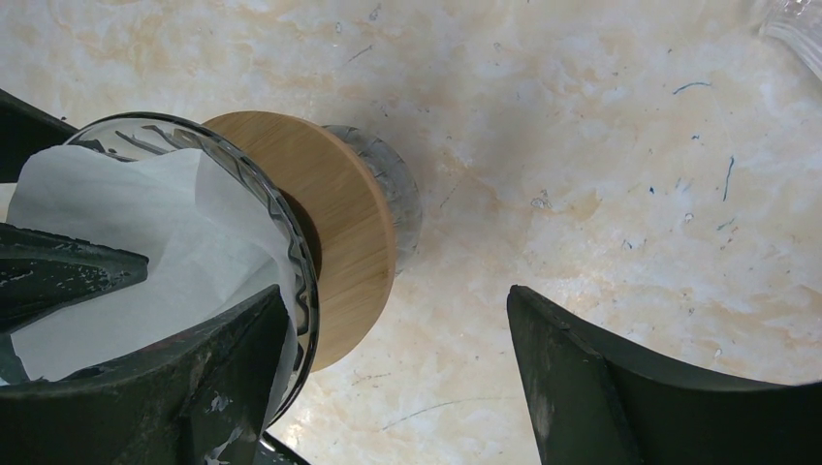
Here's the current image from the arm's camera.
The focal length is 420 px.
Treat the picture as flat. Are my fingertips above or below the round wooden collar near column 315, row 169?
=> Below
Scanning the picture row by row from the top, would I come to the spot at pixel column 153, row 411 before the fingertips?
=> No
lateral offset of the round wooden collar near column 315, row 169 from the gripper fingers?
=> Left by 35 mm
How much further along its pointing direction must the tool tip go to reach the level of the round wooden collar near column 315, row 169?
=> 50 mm
